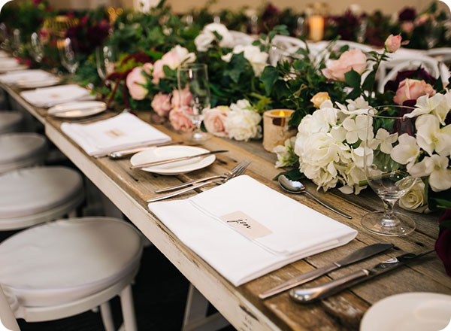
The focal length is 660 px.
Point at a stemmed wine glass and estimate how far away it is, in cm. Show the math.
Location: (387, 169)
Opposite edges: (385, 106), (388, 234)
Span in the image = √((388 − 385)² + (234 − 106)²) = 128 px
Real span ≈ 16.1 cm
Distance = focal length × real span ÷ span in the image = 660 × 16.1 ÷ 128 = 83.0 cm
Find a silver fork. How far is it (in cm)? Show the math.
Location: (219, 182)
Opposite edges: (146, 201), (249, 163)
Span in the image = √((249 − 146)² + (201 − 163)²) = 110 px
Real span ≈ 17.7 cm
Distance = focal length × real span ÷ span in the image = 660 × 17.7 ÷ 110 = 106.2 cm
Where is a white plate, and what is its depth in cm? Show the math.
Location: (172, 155)
Opposite edges: (130, 159), (215, 159)
Span in the image = 215 − 130 = 85 px
Real span ≈ 14.1 cm
Distance = focal length × real span ÷ span in the image = 660 × 14.1 ÷ 85 = 109.5 cm
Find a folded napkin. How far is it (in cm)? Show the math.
Location: (249, 228)
Opposite edges: (149, 208), (352, 238)
Span in the image = √((352 − 149)² + (238 − 208)²) = 205 px
Real span ≈ 26.0 cm
Distance = focal length × real span ÷ span in the image = 660 × 26.0 ÷ 205 = 83.7 cm
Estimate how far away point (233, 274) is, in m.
0.746
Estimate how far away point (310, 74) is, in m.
1.129
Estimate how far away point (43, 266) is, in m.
1.143
